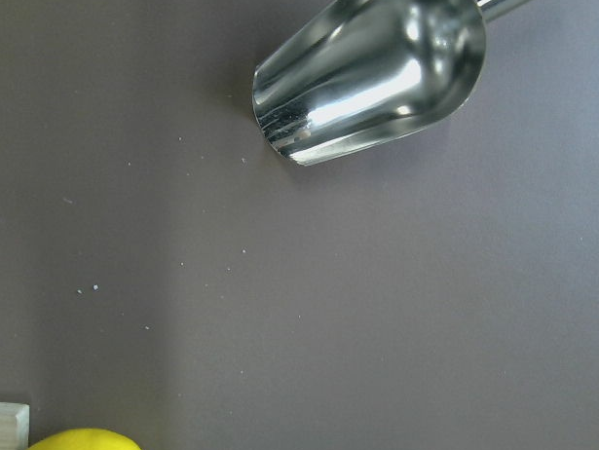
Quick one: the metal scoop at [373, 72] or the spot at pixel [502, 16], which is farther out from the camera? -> the spot at pixel [502, 16]
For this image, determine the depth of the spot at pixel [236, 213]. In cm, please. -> approx. 31.0 cm
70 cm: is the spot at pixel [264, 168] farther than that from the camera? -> no
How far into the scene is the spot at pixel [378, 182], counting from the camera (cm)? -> approx. 31.8 cm
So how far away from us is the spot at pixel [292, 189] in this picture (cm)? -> approx. 31.2 cm
